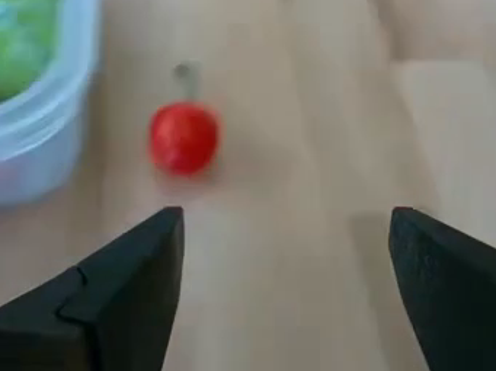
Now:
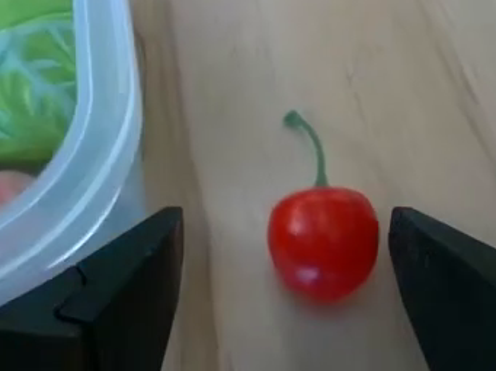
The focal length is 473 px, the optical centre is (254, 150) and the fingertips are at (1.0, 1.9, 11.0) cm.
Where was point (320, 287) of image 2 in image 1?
[176, 165]
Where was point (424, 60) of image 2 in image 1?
[275, 44]
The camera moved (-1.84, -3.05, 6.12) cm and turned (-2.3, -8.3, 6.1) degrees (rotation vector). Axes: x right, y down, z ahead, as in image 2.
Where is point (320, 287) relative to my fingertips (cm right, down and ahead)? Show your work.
In image 1: (176, 165)
Lens distortion: small
Without the rotation = (176, 165) rotated by (2.3, 8.3, -6.1) degrees = (246, 150)
Disparity in y = 150 - 287 = -137 px
Pixels from centre = 150 - 150 = 0 px
Depth = (focal length * move down - pixels from centre * move ahead) / disparity = (473 * (-3.05) - 0 * 6.12) / (-137) = (-1442.65 - 0) / (-137) = -1442.65 / (-137) = 10.5 cm
Right of the camera = (x - centre x) * depth / focal length = (320 - 254) * 10.5 / 473 = 1.5 cm
Down from the camera = (y - centre y) * depth / focal length = (287 - 150) * 10.5 / 473 = 3.0 cm
Offset = (right, down, depth) - fingertips = (1.5, 3.0, 10.5) - (1.0, 1.9, 11.0) = (0.5, 1.1, -0.5) cm
Between the fingers? yes
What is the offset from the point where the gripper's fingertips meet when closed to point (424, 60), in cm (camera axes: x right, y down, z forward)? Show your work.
In image 1: (275, 44)
Lens distortion: small
Without the rotation = (275, 44) rotated by (2.3, 8.3, -6.1) degrees = (332, 17)
Disparity in x = 332 - 424 = -92 px
Pixels from centre = 332 - 254 = 78 px
Depth = (focal length * move right - pixels from centre * move ahead) / disparity = (473 * (-1.84) - 78 * 6.12) / (-92) = (-870.32 - 477.36) / (-92) = -1347.68 / (-92) = 14.6 cm
Right of the camera = (x - centre x) * depth / focal length = (424 - 254) * 14.6 / 473 = 5.2 cm
Down from the camera = (y - centre y) * depth / focal length = (60 - 150) * 14.6 / 473 = -2.8 cm
Offset = (right, down, depth) - fingertips = (5.2, -2.8, 14.6) - (1.0, 1.9, 11.0) = (4.2, -4.7, 3.6) cm
Between the fingers? no
